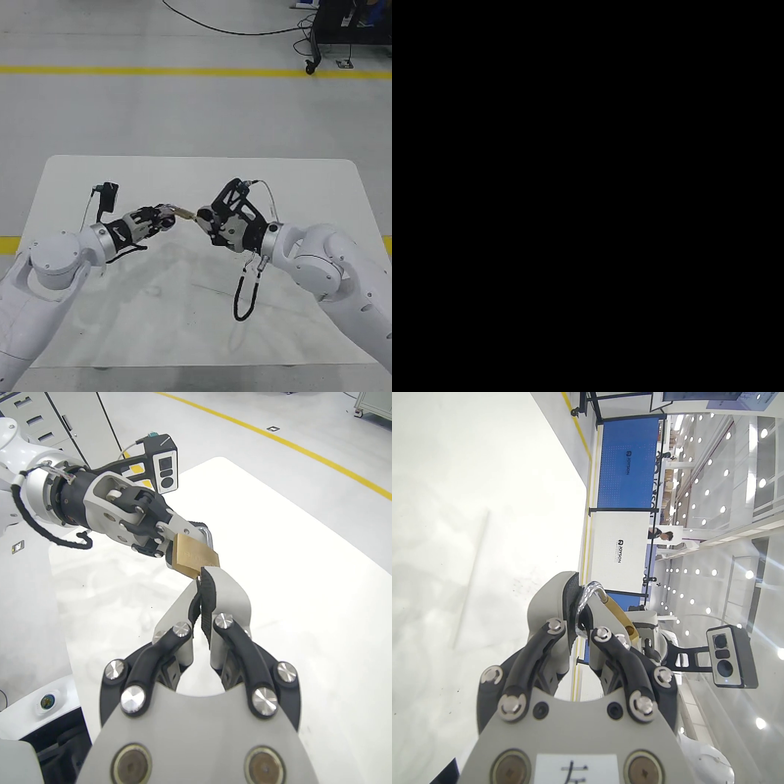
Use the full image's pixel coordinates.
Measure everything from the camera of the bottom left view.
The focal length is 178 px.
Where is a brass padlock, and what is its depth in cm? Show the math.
Location: (195, 557)
Edges: (186, 575), (201, 542)
Size in pixels = sqrt((201 - 186)^2 + (575 - 542)^2) = 36 px
Real size ≈ 3.8 cm
Depth = focal length * real size / size in pixels = 178 * 3.8 / 36 = 18.8 cm
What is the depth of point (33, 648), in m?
1.18
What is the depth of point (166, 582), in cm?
37.6
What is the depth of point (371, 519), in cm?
124.9
